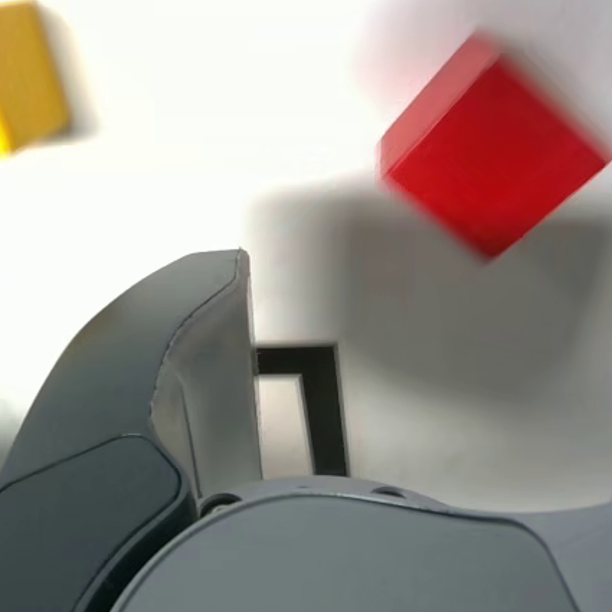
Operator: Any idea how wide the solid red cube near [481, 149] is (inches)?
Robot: 1.9
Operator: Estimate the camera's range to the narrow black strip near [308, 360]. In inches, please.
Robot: 9.3
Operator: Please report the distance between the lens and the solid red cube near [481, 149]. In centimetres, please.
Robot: 13.8
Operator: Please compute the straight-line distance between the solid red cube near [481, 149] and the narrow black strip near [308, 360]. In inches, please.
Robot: 4.7
